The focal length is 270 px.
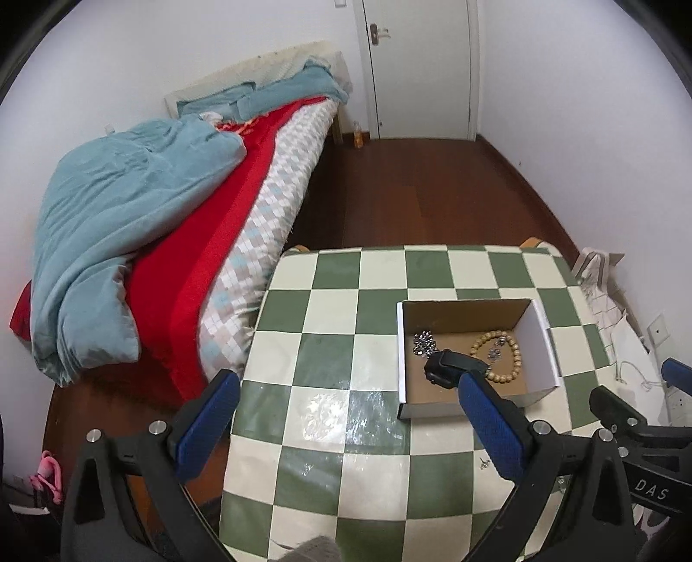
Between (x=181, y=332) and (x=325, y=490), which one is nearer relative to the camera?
(x=325, y=490)

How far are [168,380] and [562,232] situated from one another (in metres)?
1.615

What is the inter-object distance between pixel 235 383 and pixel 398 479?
0.242 metres

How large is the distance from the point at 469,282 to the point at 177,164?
2.558ft

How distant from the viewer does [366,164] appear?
66.05 inches

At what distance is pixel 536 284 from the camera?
1.230 feet

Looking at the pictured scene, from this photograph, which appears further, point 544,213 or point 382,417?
point 544,213

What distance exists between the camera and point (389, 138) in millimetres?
1985

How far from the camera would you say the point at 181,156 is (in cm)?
58.1

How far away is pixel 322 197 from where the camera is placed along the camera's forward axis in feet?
4.728

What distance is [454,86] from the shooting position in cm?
152.0

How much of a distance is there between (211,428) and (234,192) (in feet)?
2.135

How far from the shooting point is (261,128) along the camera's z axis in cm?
101.4

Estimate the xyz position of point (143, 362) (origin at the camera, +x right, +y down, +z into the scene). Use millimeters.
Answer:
(-402, 137, 393)

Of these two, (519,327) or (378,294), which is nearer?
(519,327)

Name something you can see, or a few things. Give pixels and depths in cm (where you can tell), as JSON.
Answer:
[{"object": "white door", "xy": [419, 65]}, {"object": "box", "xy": [540, 341], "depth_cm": 25.4}, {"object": "bed", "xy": [225, 225], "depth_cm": 50.8}]

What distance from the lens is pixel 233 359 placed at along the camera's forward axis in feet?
1.241

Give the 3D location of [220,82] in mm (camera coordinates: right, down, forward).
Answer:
(-1045, -1722, 1463)
